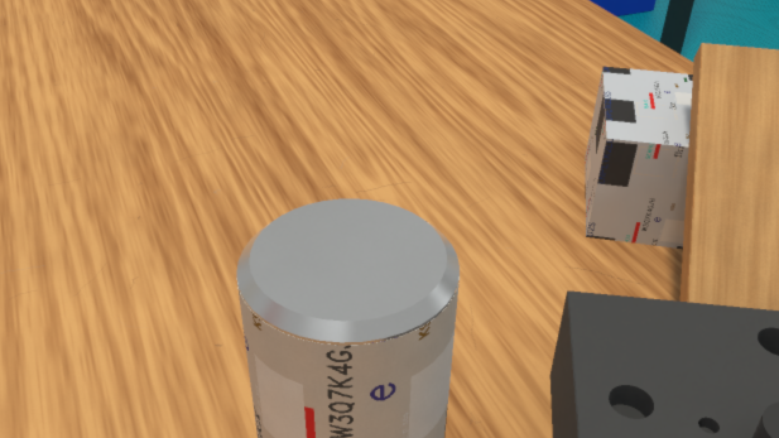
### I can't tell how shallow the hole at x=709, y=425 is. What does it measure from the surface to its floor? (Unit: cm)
0.5 centimetres

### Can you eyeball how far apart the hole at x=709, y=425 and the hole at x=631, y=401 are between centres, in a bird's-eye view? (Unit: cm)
2.7 centimetres

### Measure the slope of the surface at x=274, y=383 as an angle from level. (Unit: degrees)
90°

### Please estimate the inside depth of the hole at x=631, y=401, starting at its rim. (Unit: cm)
1.1 centimetres

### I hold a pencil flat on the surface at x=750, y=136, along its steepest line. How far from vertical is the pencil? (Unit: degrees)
55°

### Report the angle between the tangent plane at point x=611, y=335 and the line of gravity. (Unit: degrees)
90°

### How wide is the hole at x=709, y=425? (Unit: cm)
0.7 centimetres

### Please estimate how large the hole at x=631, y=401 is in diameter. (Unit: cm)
1.6 centimetres

